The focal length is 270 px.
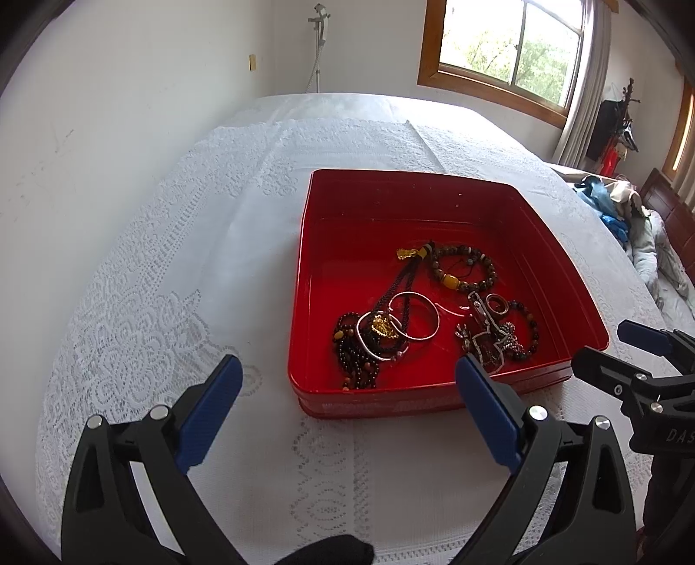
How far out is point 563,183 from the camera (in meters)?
0.496

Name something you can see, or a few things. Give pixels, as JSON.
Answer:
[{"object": "white lace cloth", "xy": [183, 270]}, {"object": "wood-framed window", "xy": [508, 48]}]

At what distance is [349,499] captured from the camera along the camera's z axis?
0.451ft

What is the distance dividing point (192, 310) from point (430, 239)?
0.271 m

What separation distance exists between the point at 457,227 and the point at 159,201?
0.475 meters

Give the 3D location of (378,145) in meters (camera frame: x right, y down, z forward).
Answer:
(0.060, -0.283, 0.481)

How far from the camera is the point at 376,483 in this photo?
0.145m

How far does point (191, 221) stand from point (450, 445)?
1.301 feet

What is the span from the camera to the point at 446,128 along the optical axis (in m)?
0.618

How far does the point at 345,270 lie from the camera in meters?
0.266

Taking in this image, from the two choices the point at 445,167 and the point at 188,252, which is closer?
the point at 188,252

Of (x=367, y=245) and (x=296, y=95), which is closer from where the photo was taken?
(x=367, y=245)

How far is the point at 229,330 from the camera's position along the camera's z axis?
0.715 ft

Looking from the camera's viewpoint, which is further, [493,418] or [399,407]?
[399,407]

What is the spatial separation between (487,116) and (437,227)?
199.6 cm

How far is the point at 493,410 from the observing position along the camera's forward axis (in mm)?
73

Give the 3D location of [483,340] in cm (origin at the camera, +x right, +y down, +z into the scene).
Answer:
(11.3, 4.5, 20.3)

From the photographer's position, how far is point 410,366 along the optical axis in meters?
0.203
